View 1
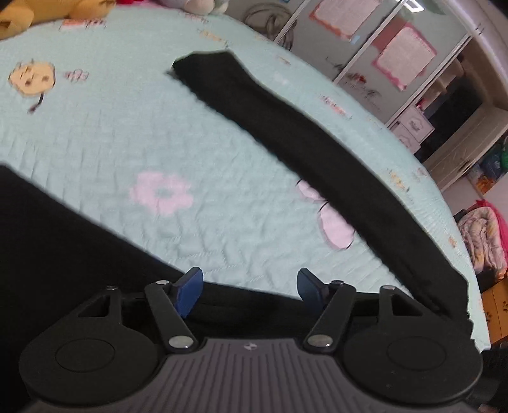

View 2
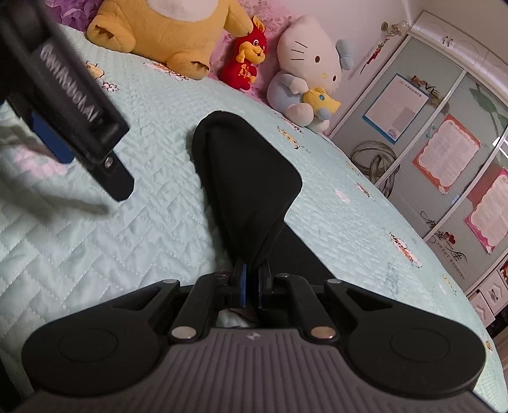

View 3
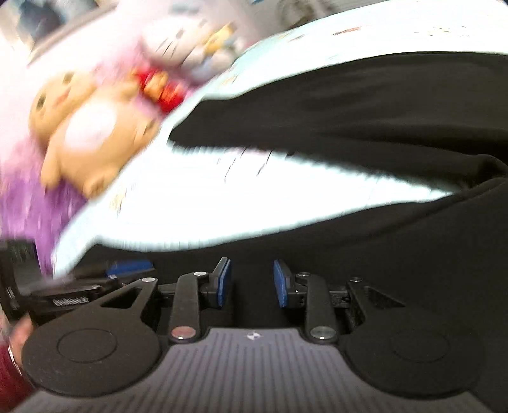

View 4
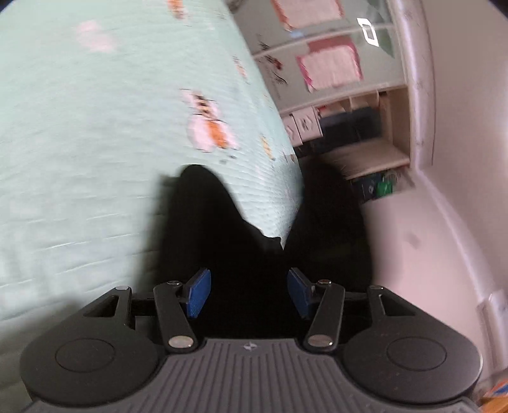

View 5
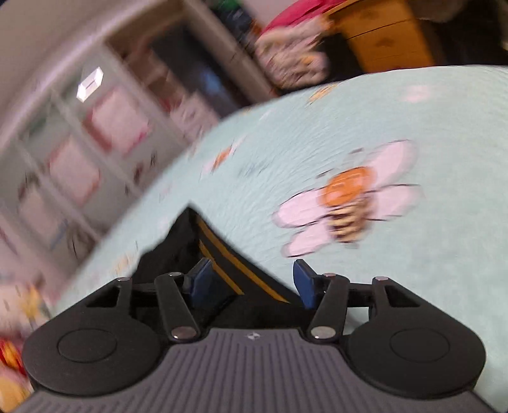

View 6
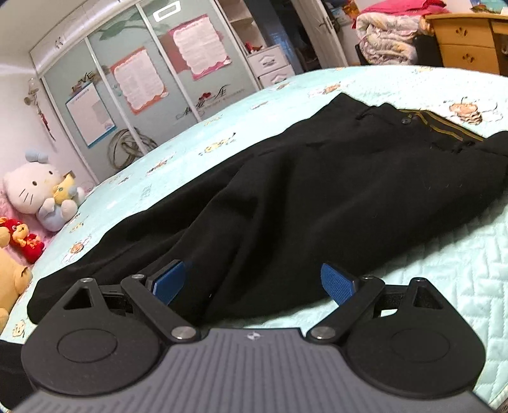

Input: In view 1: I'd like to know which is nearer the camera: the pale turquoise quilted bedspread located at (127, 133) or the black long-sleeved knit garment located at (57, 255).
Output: black long-sleeved knit garment
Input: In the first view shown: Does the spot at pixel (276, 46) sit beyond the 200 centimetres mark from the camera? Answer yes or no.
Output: No.
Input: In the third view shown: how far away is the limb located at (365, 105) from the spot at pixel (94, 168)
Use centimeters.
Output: 90.3
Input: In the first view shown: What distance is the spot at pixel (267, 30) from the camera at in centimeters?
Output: 178.8
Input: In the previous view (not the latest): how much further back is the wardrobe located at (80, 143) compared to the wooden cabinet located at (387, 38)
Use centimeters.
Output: 108.6
